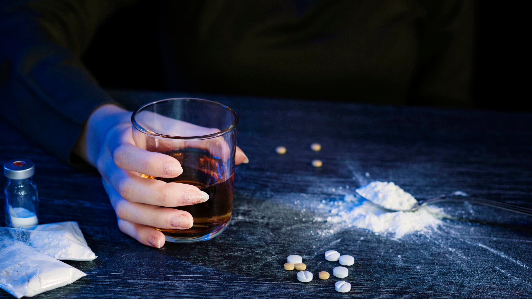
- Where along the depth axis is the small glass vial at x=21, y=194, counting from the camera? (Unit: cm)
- 45.4 centimetres
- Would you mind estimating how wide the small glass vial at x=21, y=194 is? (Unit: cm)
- 2.3 centimetres
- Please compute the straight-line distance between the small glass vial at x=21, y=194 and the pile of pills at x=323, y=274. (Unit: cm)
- 22.4 centimetres
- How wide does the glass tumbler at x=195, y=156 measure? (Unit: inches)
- 2.9 inches
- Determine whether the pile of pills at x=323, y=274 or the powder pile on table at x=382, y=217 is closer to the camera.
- the pile of pills
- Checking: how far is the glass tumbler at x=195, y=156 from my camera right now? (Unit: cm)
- 45.3 centimetres
